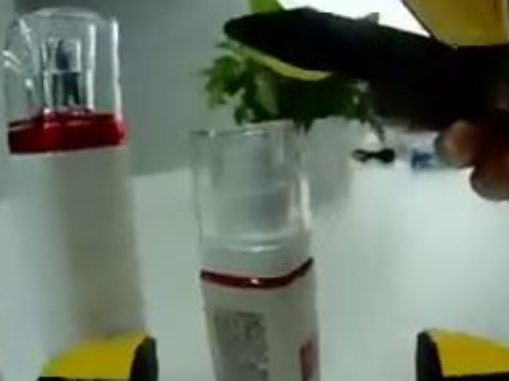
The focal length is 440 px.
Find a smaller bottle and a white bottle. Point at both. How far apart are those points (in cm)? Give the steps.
Smaller bottle: pixel (259, 319), depth ≈ 11.1 cm
White bottle: pixel (69, 174), depth ≈ 13.0 cm
Offset across the image ≈ 7.3 cm
Depth offset = 13.0 - 11.1 = 1.9 cm
Straight-line distance = sqrt(offset across the image^2 + depth offset^2) = sqrt(7.3^2 + 1.9^2) = 7.5 cm
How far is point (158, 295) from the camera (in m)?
0.315
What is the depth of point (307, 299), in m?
0.119
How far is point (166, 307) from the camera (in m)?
0.289
